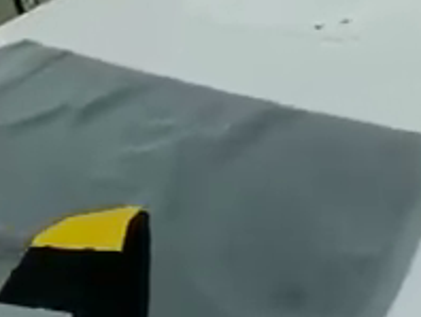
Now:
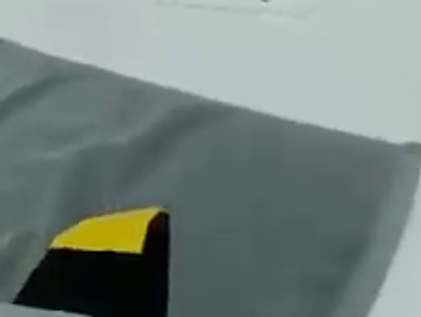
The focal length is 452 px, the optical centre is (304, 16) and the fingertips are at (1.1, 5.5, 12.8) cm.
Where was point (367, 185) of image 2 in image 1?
[404, 171]
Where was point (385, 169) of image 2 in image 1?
[420, 156]
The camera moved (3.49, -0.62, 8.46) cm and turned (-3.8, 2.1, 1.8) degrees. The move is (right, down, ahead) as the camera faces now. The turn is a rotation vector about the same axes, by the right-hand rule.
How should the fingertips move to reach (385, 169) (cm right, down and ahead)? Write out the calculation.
In image 1: (420, 156)
Lens distortion: large, but it has little effect on this depth
Without the rotation = (420, 156) rotated by (3.8, -2.1, -1.8) degrees = (404, 119)
Disparity in y = 119 - 169 = -50 px
Pixels from centre = 119 - 16 = 103 px
Depth = (focal length · move down - pixels from centre · move ahead) / disparity = (452 · (-0.62) - 103 · 8.46) / (-50) = (-280.24 - 871.38) / (-50) = -1151.62 / (-50) = 23.0 cm
Right of the camera ≈ 4.3 cm
Down from the camera ≈ 8.2 cm
From the fingertips = (right, down, depth) - fingertips = (4.3, 8.2, 23.0) - (1.1, 5.5, 12.8) = (3.2, 2.7, 10.2) cm
Between the fingers? no
